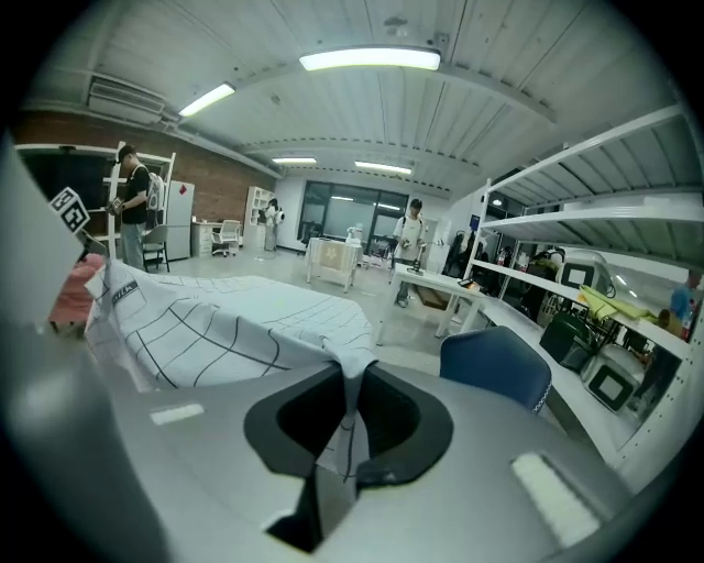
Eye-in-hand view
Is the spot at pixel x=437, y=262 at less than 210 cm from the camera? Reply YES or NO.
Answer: NO.
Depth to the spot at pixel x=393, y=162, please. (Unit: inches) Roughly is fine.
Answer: 128 in.
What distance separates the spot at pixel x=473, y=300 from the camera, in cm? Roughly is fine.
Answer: 124 cm.
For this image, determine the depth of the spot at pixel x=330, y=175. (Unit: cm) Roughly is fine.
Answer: 455 cm.
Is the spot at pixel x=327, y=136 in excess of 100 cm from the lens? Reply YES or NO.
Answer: YES.
